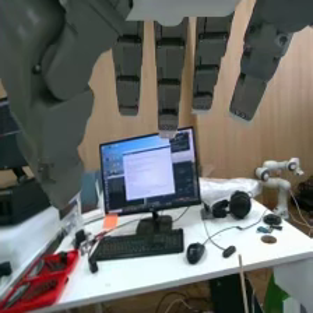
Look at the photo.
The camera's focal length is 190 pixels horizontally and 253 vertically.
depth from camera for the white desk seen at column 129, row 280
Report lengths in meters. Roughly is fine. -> Roughly 0.74 meters from the viewpoint.
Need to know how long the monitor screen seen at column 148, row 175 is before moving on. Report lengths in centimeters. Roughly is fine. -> Somewhere around 53 centimeters.
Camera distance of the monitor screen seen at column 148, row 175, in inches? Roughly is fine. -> Depth: 42 inches.
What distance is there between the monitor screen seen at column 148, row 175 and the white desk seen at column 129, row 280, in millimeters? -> I get 439 millimeters.
